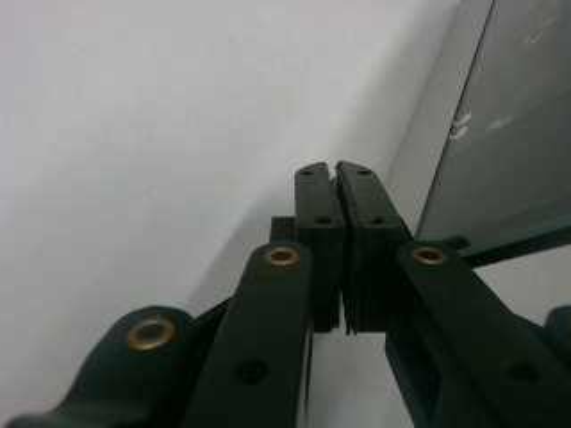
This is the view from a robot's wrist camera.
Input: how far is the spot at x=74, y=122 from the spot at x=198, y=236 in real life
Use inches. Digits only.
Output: 2.1
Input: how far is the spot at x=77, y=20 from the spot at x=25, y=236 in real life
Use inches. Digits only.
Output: 3.2
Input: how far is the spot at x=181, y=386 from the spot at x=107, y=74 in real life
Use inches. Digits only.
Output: 4.5
